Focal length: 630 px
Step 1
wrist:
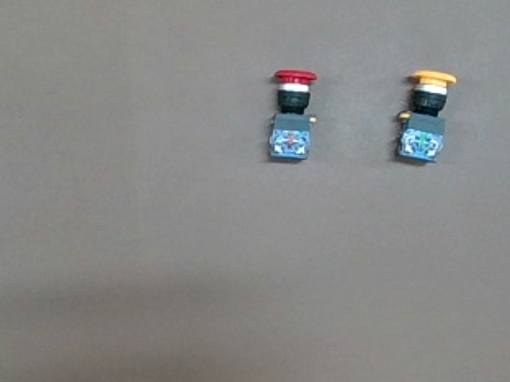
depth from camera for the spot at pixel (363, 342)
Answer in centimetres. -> About 60.4 centimeters.
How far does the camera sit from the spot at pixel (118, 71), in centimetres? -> 60.3 centimeters from the camera.
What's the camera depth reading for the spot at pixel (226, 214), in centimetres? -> About 60.4 centimeters from the camera.
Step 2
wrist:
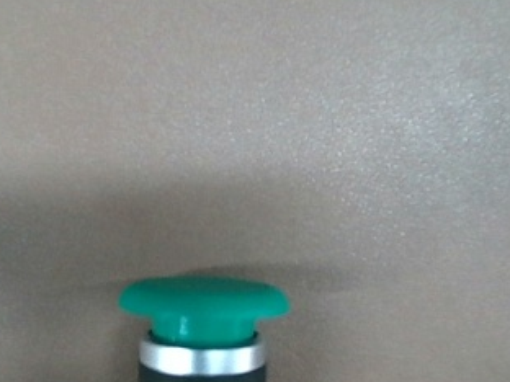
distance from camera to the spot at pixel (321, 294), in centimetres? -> Estimated at 15.9 centimeters.
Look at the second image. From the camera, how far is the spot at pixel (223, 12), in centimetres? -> The depth is 15.6 centimeters.
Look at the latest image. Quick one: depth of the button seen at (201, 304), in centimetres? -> I'd estimate 13.2 centimeters.
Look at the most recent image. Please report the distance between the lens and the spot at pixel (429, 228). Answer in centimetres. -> Depth: 15.9 centimeters.
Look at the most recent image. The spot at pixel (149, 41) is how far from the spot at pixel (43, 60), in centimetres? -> About 2.6 centimeters apart.
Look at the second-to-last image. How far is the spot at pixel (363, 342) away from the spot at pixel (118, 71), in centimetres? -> About 34.7 centimeters.
